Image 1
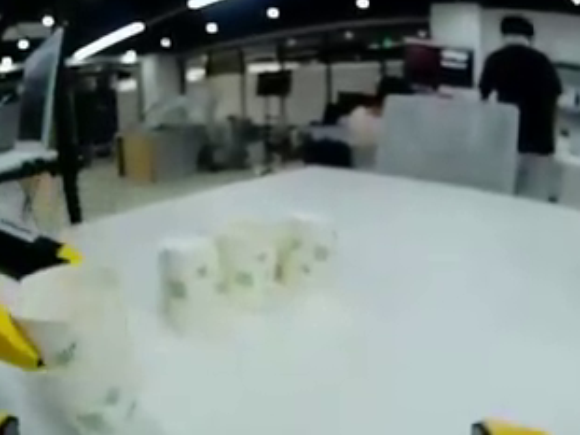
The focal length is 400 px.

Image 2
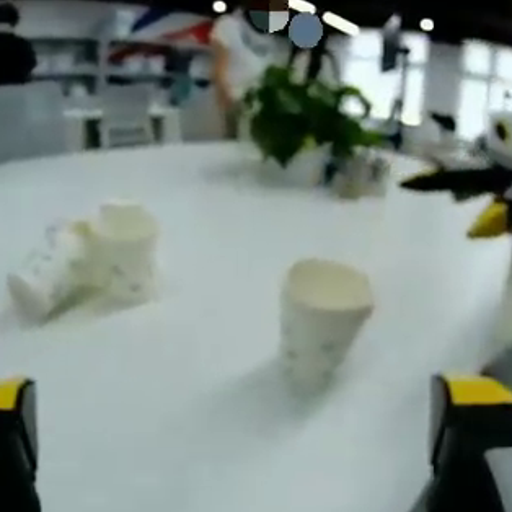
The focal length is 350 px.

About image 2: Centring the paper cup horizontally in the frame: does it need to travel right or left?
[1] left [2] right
[2]
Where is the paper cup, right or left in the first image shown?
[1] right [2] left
[2]
